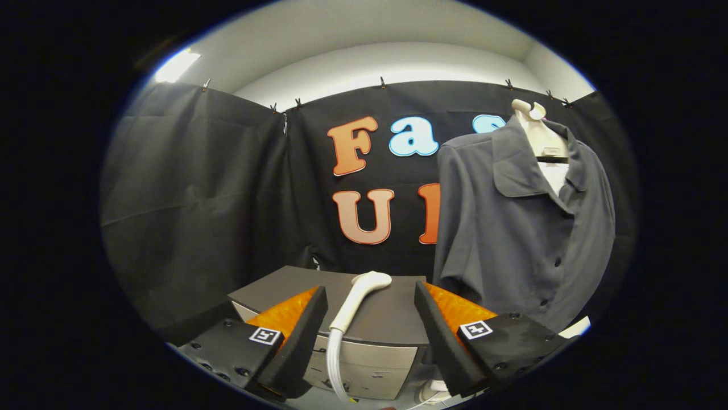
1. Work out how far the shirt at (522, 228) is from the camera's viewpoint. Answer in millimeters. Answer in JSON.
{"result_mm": 213}
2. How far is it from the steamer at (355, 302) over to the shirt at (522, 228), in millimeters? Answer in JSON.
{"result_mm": 377}
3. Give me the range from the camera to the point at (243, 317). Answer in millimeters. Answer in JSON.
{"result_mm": 374}
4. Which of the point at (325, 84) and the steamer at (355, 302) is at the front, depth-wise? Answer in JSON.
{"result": "steamer at (355, 302)"}
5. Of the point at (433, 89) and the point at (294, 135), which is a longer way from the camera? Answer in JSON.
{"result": "point at (294, 135)"}
